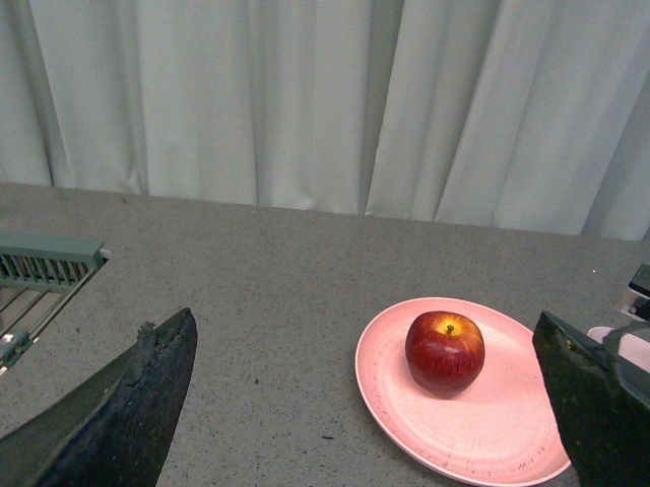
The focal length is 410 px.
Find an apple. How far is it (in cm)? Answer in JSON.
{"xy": [445, 345], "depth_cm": 38.1}
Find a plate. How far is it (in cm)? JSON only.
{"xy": [493, 435], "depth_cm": 38.2}
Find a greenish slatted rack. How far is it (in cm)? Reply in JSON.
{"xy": [44, 268], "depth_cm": 60.7}
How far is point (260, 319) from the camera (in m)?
0.504
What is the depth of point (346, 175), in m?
0.710
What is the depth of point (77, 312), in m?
0.496
